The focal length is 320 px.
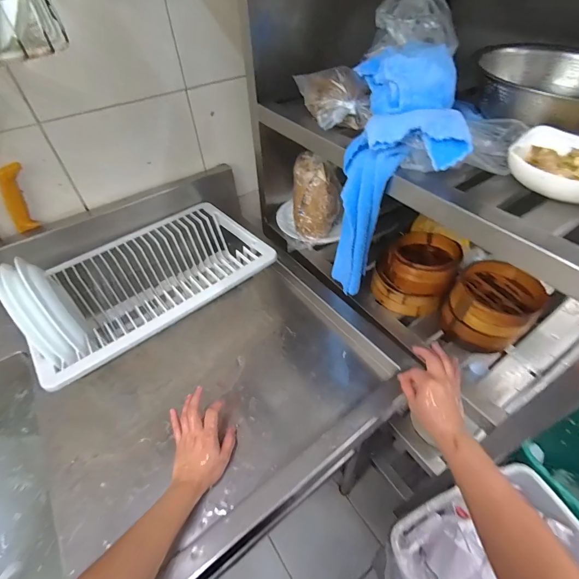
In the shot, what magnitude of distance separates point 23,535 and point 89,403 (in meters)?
0.226

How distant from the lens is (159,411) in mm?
689

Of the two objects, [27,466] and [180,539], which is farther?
[27,466]

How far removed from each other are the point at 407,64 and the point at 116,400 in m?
0.815

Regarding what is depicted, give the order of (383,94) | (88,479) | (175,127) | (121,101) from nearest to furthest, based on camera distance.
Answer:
(88,479)
(383,94)
(121,101)
(175,127)

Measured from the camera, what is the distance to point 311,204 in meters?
0.804

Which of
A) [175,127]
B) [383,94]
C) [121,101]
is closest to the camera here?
[383,94]

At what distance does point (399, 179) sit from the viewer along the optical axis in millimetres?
496

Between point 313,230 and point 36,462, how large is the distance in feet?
2.506

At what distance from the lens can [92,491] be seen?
0.494 m

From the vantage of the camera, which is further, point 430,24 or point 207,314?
point 207,314

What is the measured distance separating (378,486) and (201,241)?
1012 mm

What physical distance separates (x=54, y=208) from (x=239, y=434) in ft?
2.020

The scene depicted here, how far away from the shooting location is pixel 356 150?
51.7cm

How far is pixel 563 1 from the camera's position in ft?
2.286

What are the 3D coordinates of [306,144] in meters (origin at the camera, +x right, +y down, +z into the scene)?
(0.040, -0.344, 0.761)

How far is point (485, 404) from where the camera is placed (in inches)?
22.62

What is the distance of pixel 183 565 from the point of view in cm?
40.2

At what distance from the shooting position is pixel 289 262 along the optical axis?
772mm

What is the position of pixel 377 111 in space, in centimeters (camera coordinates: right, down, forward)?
(15.6, -31.4, 56.7)

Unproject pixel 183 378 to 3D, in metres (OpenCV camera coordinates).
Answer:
(-0.240, 0.203, 0.728)

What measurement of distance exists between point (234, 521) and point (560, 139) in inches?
27.75

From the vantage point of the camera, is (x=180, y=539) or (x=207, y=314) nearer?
(x=180, y=539)
